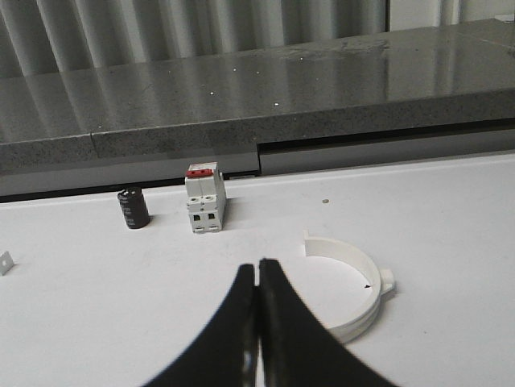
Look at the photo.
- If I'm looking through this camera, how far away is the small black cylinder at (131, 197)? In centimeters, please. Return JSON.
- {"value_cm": 49.0}
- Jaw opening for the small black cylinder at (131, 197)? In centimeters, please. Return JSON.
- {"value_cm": 2.9}
